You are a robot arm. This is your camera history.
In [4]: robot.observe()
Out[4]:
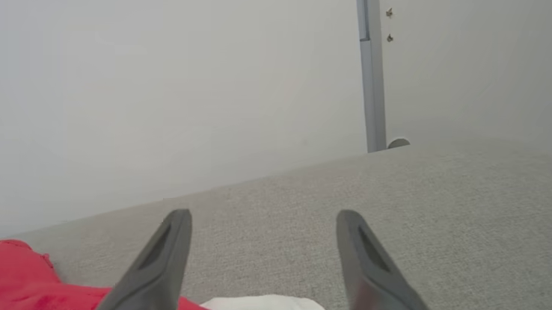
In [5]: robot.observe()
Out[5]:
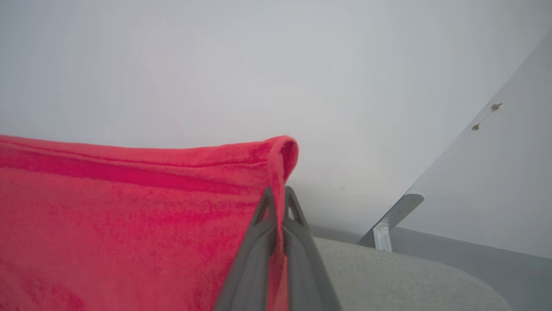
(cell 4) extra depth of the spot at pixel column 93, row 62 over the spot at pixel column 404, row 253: 23.0 centimeters
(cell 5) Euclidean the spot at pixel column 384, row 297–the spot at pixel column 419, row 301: 5.4 centimeters
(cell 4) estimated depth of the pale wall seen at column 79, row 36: 48.3 centimeters
